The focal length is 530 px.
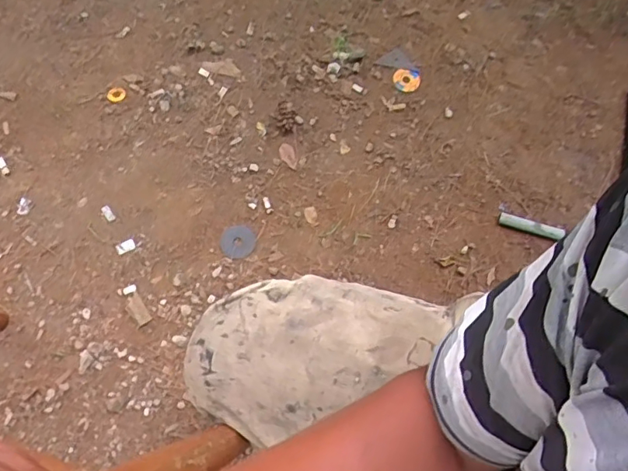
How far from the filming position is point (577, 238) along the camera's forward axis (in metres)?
0.241

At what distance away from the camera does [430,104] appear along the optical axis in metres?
1.042

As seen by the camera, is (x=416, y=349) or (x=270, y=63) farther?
(x=270, y=63)

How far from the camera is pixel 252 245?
2.979 ft

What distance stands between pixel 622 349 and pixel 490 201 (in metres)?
0.802

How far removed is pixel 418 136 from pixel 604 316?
831mm

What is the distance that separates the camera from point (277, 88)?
1009mm

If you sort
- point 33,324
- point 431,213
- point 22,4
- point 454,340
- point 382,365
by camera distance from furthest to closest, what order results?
1. point 22,4
2. point 431,213
3. point 33,324
4. point 382,365
5. point 454,340

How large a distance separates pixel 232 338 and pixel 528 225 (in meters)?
0.650

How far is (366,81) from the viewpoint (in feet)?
3.350

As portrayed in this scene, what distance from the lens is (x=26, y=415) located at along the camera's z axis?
0.791m

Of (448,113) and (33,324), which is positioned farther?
(448,113)

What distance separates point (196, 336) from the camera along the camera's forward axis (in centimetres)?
56.0

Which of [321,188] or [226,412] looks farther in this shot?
[321,188]

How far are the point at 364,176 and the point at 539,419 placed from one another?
733 mm

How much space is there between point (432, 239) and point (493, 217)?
0.128m

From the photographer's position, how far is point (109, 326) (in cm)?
84.7

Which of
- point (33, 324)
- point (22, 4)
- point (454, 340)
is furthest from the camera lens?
point (22, 4)

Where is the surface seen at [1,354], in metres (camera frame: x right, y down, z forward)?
(-0.490, 0.187, 0.822)

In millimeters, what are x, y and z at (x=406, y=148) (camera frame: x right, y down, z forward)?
(176, -167, 1001)

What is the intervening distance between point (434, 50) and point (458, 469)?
0.940 metres

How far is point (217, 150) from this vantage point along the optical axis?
0.964 m

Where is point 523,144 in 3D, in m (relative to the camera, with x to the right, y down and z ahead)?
(0.406, -0.177, 1.018)
